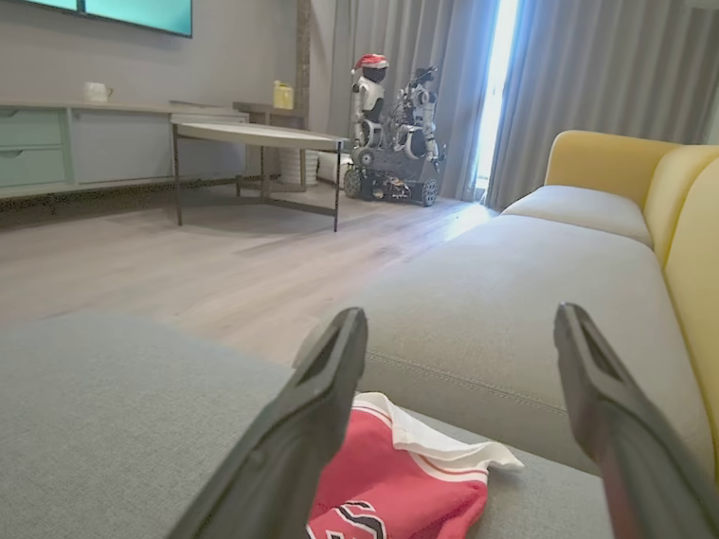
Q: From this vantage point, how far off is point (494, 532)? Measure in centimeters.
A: 28.8 centimeters.
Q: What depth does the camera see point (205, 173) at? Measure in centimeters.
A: 273.1 centimeters.
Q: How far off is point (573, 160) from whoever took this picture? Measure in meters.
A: 2.601 meters.
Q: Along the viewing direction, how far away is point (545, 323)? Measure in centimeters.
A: 65.2 centimeters.
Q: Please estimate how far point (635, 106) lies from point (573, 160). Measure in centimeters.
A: 91.8 centimeters.
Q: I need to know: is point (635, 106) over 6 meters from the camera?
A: No.
